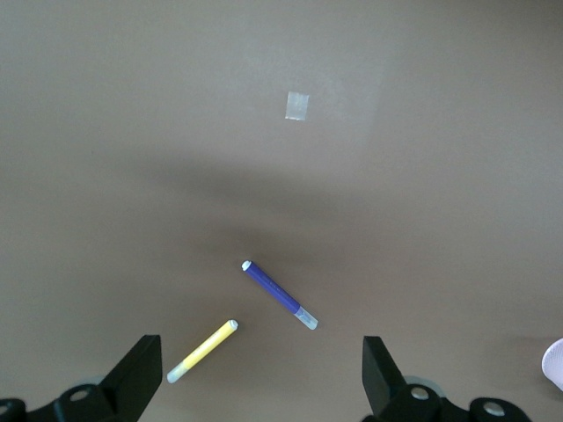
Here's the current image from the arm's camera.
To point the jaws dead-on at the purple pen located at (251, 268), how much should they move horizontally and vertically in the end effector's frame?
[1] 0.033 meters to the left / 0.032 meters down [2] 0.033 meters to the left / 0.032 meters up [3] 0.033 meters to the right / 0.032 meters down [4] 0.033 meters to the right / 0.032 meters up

1

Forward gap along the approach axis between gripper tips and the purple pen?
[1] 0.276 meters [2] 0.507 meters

1

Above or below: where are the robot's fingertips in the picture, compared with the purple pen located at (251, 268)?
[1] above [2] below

2

